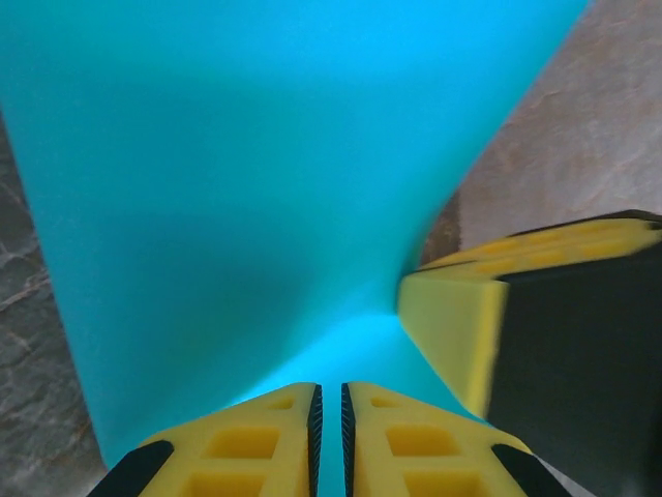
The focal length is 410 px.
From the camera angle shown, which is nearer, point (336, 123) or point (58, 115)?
point (58, 115)

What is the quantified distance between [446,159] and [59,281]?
104 mm

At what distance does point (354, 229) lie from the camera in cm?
10.7

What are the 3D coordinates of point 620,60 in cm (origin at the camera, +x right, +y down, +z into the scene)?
(12.7, -8.1, 17.4)

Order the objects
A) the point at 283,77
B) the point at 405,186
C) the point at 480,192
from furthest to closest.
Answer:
1. the point at 480,192
2. the point at 405,186
3. the point at 283,77

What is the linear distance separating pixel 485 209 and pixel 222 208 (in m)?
0.096

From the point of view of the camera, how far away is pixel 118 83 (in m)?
0.068

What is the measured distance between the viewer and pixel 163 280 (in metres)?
0.083

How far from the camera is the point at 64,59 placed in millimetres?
64

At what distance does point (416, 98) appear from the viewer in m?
0.109

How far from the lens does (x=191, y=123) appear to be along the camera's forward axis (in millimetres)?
77

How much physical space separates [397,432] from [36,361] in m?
0.067

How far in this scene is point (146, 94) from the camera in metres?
0.071

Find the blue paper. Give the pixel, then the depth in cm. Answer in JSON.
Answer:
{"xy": [259, 155], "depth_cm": 8.6}

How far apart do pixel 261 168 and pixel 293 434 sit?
53 mm

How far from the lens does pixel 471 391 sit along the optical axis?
0.319 feet

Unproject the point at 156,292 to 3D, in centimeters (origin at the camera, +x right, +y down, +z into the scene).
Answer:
(-3.4, 0.9, 8.3)
